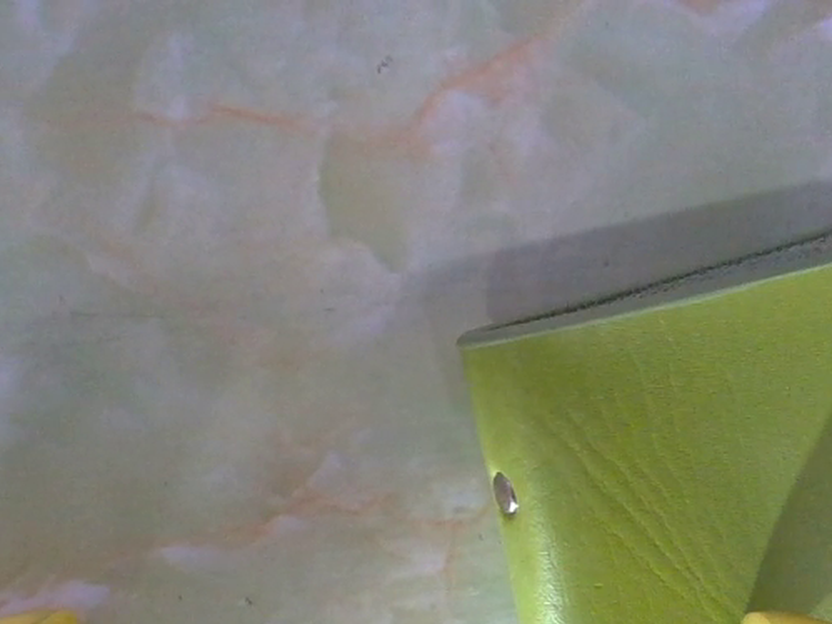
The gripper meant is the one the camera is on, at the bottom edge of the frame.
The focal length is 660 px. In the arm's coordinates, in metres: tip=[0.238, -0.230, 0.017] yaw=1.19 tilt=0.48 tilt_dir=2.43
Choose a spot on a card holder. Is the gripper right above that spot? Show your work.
Card holder: pixel (666, 501)
Going straight down, the gripper lands at: (398, 592)
Gap right in the picture ≈ 0.033 m
Gap up in the picture ≈ 0.017 m
Picture right, in the arm's axes = (cos(yaw), sin(yaw)) = (cos(1.19), sin(1.19)) = (0.372, 0.928)
Picture up, in the arm's axes = (-sin(yaw), cos(yaw)) = (-0.928, 0.372)
Move = gap right × picture right + gap up × picture up = 0.033 × (0.372, 0.928) + 0.017 × (-0.928, 0.372) = (-0.004, 0.037) m
Target = tip + move = (0.238, -0.230) + (-0.004, 0.037) = (0.234, -0.193) m
Length of the move = √((-0.004)² + 0.037²) = 0.037 m
Lined up (within 0.02 m)? 0.037 ≥ 0.02, so no
